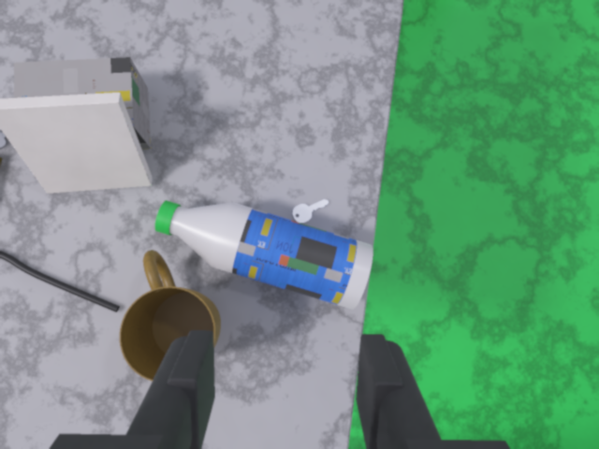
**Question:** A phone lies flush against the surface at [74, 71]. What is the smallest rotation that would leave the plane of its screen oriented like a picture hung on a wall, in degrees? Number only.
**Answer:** 90

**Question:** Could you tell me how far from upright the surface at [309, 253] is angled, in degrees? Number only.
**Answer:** 83

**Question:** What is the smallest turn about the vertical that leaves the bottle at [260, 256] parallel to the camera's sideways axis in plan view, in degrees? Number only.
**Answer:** 17

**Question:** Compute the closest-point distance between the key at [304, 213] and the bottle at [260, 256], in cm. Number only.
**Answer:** 1.5

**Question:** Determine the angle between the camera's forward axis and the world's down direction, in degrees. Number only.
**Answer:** 10

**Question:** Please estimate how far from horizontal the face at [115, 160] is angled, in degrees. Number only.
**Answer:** 65

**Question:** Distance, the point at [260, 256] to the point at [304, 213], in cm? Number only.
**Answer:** 8.6

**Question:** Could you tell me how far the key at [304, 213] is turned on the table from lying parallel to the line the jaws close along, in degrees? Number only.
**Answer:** 27

